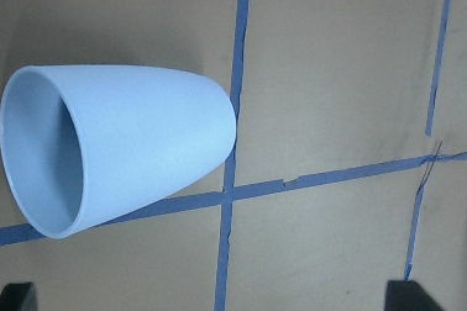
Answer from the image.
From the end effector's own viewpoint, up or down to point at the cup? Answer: up
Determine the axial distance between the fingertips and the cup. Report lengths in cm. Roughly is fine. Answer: 9
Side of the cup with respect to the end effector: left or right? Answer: left
